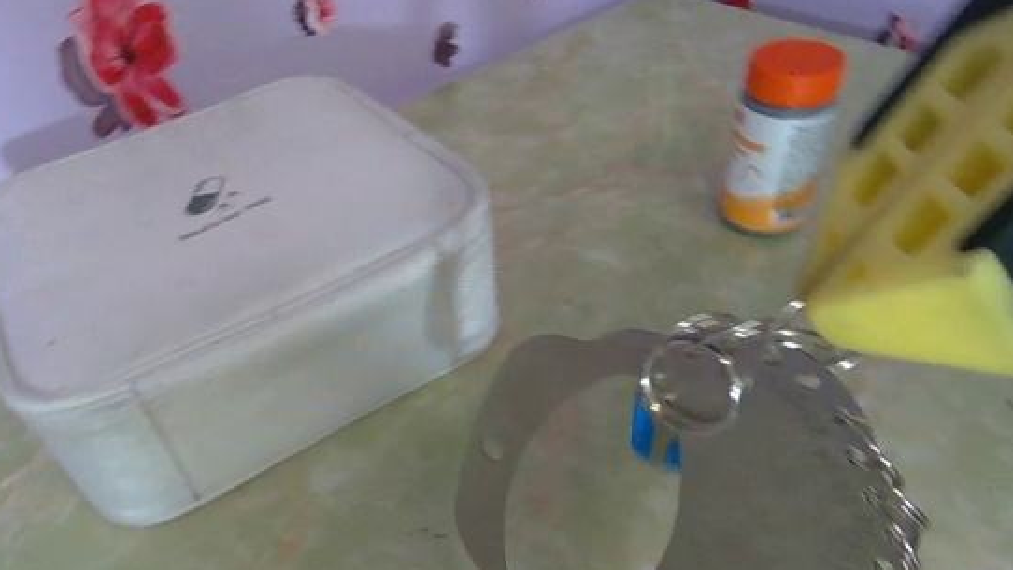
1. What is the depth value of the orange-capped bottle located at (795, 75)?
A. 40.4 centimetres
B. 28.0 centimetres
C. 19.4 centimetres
A
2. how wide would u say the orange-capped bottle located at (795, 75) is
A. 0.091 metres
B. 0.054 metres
B
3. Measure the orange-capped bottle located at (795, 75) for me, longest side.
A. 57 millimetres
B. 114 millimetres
B
